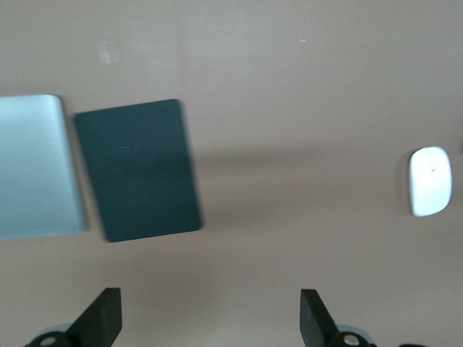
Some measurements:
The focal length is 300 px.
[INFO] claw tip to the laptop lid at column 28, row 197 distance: 41.8 centimetres
